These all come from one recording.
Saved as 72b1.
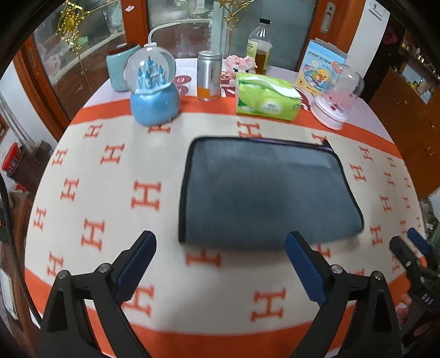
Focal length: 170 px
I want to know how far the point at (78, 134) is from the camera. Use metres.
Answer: 0.292
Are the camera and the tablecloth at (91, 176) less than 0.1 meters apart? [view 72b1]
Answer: No
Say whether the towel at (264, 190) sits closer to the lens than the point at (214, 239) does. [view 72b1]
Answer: No
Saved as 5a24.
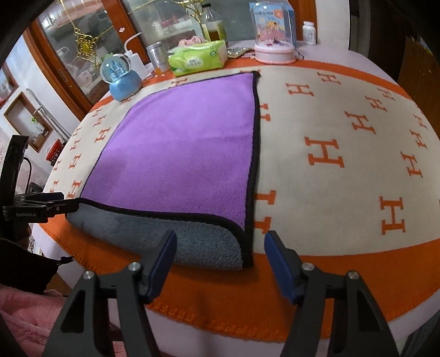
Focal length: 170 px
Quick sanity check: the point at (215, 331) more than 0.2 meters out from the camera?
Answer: No
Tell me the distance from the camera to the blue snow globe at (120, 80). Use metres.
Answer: 0.337
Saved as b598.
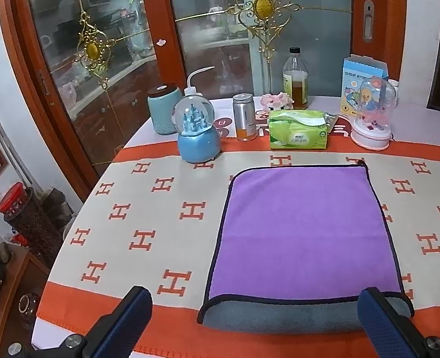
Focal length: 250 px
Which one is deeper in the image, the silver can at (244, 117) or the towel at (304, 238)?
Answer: silver can
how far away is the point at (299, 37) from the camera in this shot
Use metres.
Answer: 0.731
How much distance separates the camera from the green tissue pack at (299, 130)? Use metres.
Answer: 0.526
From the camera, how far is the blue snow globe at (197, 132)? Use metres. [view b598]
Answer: 0.546
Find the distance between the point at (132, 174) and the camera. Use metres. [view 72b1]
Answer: 0.253
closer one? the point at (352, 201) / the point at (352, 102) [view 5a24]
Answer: point at (352, 201)
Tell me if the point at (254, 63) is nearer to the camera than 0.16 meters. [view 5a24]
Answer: No
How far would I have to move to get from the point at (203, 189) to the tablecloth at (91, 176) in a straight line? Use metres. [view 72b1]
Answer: 0.214
